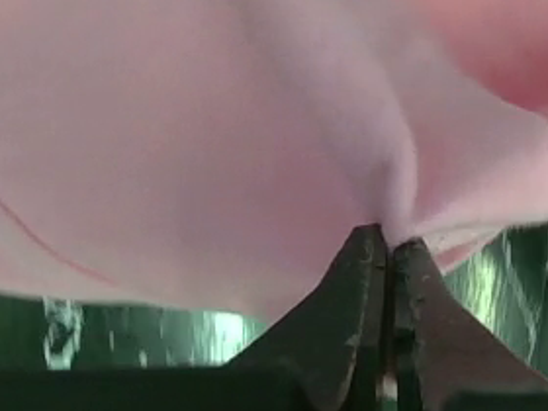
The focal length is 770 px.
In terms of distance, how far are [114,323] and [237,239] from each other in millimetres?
66

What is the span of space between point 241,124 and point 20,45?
0.076m

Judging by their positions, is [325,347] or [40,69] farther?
[40,69]

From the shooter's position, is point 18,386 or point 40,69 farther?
point 40,69

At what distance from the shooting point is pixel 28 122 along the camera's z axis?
0.266m

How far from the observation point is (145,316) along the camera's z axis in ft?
1.007

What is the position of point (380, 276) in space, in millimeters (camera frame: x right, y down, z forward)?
(16, 11, 117)

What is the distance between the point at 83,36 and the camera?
0.867 ft

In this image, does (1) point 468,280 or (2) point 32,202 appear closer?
(2) point 32,202

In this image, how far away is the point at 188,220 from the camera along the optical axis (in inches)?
10.79

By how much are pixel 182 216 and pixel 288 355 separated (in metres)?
0.189

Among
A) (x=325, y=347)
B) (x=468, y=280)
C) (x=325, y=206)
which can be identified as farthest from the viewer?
(x=468, y=280)

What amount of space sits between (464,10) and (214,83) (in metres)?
0.114

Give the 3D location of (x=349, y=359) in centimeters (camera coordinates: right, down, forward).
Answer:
(0.9, 1.7, 8.6)

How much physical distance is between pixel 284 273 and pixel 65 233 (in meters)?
0.075

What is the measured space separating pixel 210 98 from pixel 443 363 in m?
0.194

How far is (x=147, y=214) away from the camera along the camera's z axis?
0.274 metres

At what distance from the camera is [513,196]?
218mm

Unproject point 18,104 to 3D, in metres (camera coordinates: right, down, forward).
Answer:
(-0.082, -0.034, 0.265)

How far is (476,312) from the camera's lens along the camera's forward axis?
1.114ft

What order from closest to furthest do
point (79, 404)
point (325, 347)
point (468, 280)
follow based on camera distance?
1. point (79, 404)
2. point (325, 347)
3. point (468, 280)

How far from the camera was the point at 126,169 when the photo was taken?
27.2cm

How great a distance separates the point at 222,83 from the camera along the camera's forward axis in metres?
0.263
